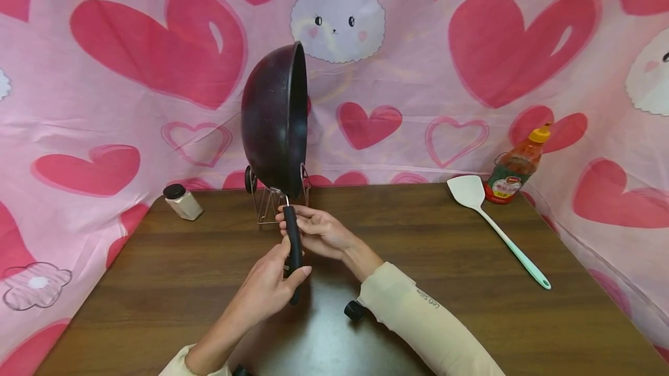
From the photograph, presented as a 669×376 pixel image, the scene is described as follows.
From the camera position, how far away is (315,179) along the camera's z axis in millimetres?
679

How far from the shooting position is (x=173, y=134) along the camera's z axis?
557 mm

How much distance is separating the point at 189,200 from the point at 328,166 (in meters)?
0.354

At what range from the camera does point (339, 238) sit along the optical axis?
39.8 centimetres

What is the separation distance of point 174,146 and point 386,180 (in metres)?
0.550

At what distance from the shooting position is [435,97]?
0.538 metres

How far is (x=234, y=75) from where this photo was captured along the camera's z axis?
1.586 ft

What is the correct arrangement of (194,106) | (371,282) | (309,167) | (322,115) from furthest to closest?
(309,167) → (322,115) → (194,106) → (371,282)

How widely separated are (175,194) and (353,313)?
1.561 feet

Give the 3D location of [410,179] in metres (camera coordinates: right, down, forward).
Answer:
(0.217, -0.024, 0.699)

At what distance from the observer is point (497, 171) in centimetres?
59.6

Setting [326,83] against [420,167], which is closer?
[326,83]

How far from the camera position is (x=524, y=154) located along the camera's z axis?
53.5 centimetres

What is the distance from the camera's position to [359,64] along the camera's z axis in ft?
1.642

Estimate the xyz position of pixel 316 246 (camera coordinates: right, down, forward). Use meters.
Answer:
(-0.034, 0.117, 0.425)

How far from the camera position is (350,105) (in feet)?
1.893

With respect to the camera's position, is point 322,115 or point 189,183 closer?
point 322,115

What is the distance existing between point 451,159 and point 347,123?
300mm

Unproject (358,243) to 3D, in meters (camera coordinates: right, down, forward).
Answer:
(0.039, 0.107, 0.411)

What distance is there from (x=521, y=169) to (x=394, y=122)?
1.037ft

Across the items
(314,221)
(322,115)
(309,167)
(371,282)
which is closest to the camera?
(371,282)

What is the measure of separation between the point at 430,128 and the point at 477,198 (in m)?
0.238
